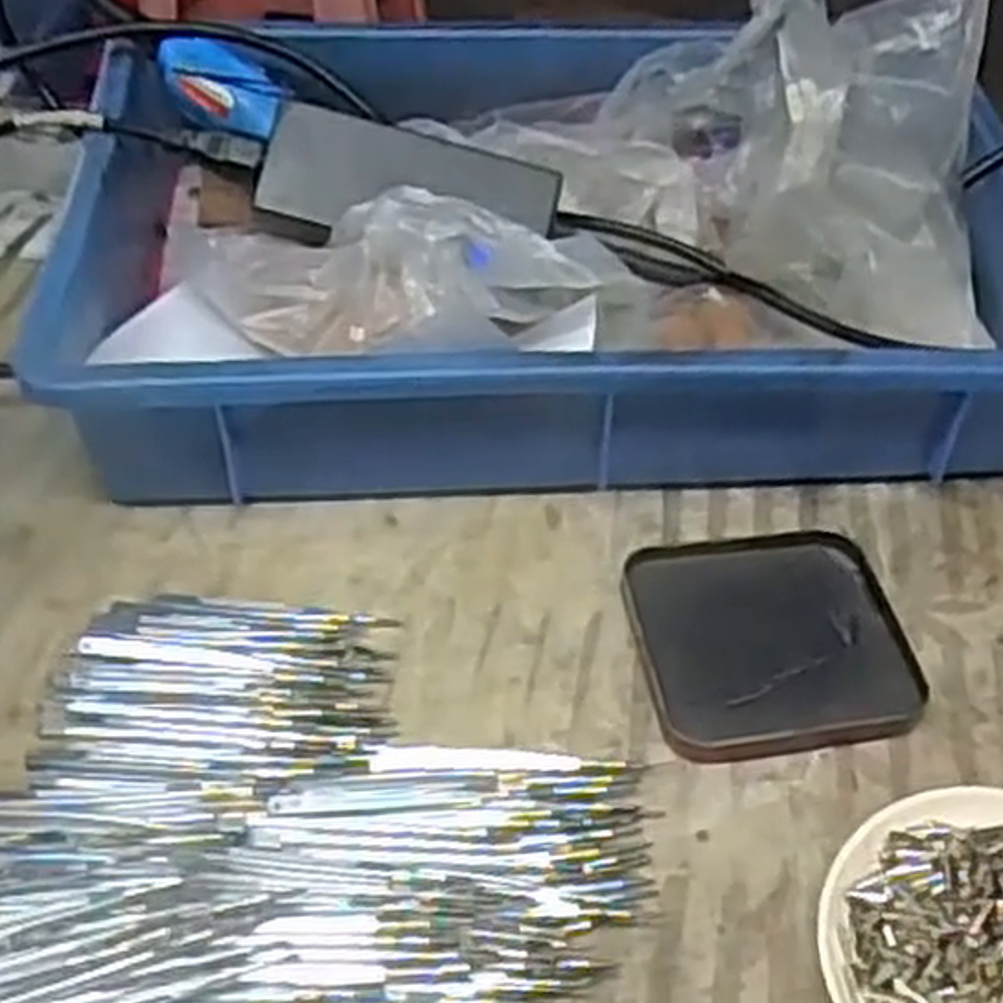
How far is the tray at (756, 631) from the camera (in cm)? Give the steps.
Endpoints: (636, 645), (912, 647)
True size ≈ 10.9 cm
Size in pixels = √((912 - 636)² + (647 - 645)²) = 276 px
Focal length ≈ 1320 px
Depth = focal length × true size / size in pixels = 1320 × 10.9 / 276 = 52.1 cm
